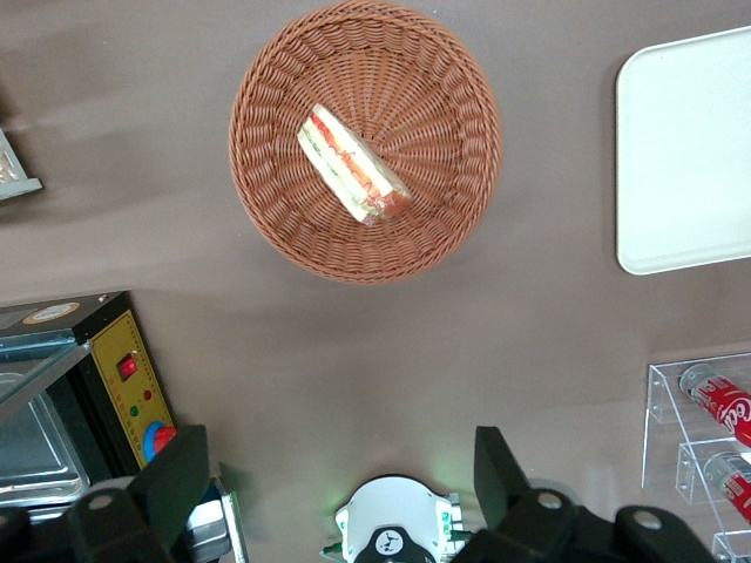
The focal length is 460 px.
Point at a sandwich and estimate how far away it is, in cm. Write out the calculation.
Pixel: (353, 167)
Endpoints: (328, 186), (368, 148)
Size in the image = √((368 - 328)² + (186 - 148)²) = 55 px
Real size ≈ 5.5 cm
Distance = focal length × real size / size in the image = 460 × 5.5 / 55 = 46.0 cm
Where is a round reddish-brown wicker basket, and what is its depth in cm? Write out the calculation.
Pixel: (270, 207)
Endpoints: (229, 141), (500, 141)
Size in the image = 500 - 229 = 271 px
Real size ≈ 28.9 cm
Distance = focal length × real size / size in the image = 460 × 28.9 / 271 = 49.1 cm
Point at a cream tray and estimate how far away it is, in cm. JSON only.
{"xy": [694, 153], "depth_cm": 53.4}
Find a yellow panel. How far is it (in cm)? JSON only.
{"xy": [130, 380], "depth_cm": 58.0}
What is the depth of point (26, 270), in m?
0.601
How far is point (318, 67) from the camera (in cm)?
49.8
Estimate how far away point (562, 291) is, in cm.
60.1
